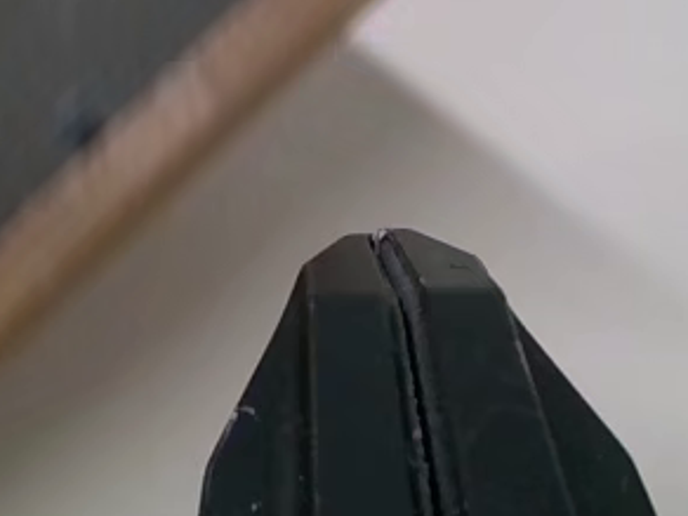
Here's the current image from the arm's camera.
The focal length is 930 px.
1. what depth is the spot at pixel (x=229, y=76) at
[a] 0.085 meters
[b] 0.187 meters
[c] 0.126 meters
[c] 0.126 meters
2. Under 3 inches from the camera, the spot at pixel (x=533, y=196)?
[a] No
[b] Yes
[a] No
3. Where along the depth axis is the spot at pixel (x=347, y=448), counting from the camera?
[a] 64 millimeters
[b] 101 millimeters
[a] 64 millimeters
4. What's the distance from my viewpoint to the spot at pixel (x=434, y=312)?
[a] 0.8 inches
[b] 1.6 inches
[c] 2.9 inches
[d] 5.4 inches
[c] 2.9 inches
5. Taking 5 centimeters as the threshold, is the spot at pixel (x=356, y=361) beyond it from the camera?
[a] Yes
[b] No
[a] Yes
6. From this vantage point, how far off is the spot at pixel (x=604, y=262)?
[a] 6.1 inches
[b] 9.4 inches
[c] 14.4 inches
[a] 6.1 inches
